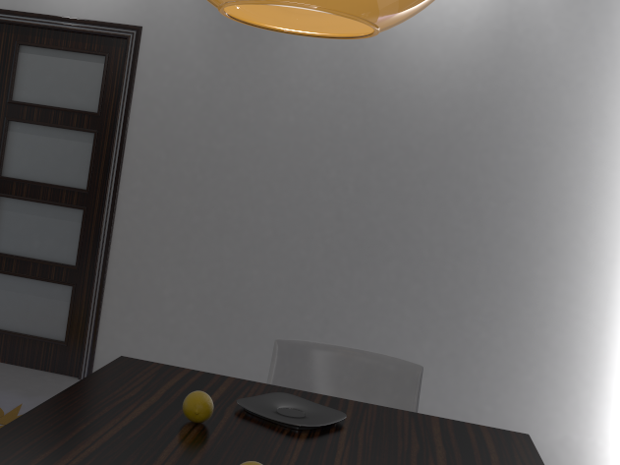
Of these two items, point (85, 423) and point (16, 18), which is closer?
point (85, 423)

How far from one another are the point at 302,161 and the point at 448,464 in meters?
3.00

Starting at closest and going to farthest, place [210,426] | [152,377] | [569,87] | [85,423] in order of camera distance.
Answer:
[85,423] → [210,426] → [152,377] → [569,87]

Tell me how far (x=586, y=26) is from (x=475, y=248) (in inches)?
50.9

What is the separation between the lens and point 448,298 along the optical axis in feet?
15.6

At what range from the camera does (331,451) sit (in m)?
1.91

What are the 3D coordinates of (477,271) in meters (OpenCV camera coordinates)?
(0.89, 0.21, 4.74)

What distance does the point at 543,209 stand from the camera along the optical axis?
185 inches

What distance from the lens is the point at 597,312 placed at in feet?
15.4

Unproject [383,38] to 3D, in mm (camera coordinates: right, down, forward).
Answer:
(399, -1052, 4731)

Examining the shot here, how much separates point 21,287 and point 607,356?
10.8 feet

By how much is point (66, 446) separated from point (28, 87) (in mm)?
3751

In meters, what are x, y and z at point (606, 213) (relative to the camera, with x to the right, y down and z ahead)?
(1.54, -0.10, 4.66)

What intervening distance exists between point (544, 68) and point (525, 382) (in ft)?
5.46

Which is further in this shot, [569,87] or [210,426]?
[569,87]

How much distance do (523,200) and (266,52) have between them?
62.9 inches

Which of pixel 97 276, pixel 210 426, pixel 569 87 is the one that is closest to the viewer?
pixel 210 426

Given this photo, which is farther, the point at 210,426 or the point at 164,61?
the point at 164,61

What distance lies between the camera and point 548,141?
15.3 feet

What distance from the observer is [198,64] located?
15.9 feet

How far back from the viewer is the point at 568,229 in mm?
4684

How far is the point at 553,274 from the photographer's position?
4704 mm

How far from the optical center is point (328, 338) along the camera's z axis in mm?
4843
